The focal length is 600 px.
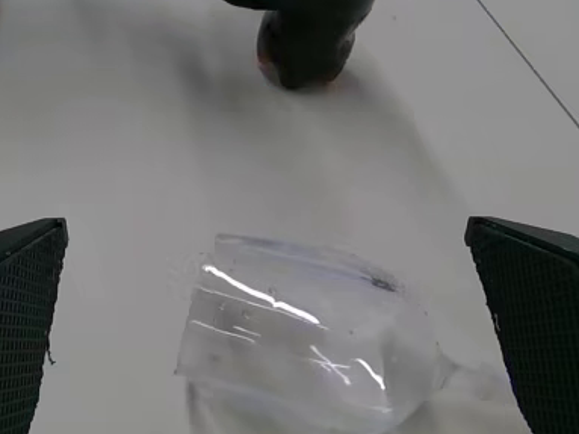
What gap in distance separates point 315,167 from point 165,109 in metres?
0.095

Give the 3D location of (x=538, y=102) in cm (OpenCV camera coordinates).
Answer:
(16.7, -7.8, 42.1)

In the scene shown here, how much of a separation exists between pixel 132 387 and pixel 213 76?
20.9 cm

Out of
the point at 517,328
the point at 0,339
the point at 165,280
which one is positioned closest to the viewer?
the point at 0,339

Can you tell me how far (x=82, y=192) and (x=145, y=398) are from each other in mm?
115

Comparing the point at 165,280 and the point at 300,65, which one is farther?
the point at 300,65

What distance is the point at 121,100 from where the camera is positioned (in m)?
0.347

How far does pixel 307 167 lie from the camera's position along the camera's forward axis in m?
0.340

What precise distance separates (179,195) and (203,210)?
0.016 m

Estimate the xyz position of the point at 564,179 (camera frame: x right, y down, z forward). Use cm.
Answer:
(16.1, -2.3, 37.4)

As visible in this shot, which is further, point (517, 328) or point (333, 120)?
point (333, 120)

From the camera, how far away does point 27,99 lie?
0.334 m

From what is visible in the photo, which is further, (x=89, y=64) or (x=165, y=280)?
(x=89, y=64)

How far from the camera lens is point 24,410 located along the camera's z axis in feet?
0.252

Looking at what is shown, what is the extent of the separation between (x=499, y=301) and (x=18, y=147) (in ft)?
0.925

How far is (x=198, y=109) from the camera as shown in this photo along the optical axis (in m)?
0.353

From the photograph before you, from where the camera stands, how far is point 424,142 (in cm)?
37.2

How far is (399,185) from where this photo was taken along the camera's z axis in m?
0.345

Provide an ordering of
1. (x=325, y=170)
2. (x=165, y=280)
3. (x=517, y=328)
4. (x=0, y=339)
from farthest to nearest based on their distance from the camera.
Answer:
(x=325, y=170)
(x=165, y=280)
(x=517, y=328)
(x=0, y=339)

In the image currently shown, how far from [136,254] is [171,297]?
0.029m

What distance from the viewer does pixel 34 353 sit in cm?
8.2

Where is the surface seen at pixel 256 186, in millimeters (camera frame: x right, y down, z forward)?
(-18, -17, 323)

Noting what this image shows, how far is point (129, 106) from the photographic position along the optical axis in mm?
344
